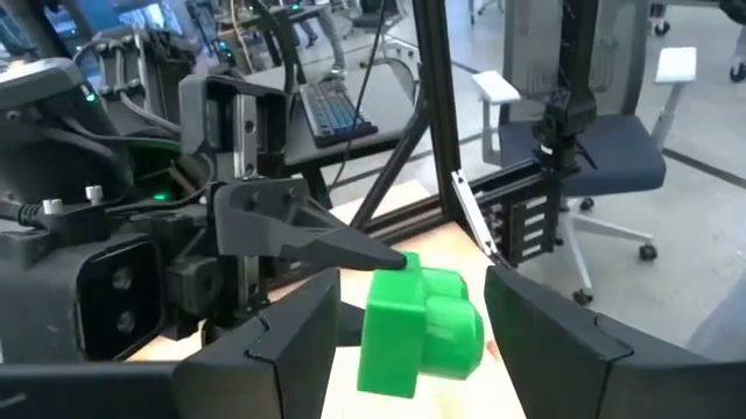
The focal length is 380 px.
### tool tip to the green two-stud block at 421,326, in tool frame
Measure in millimetres.
Travel 5 millimetres to the right, 23 millimetres down and 8 millimetres forward.

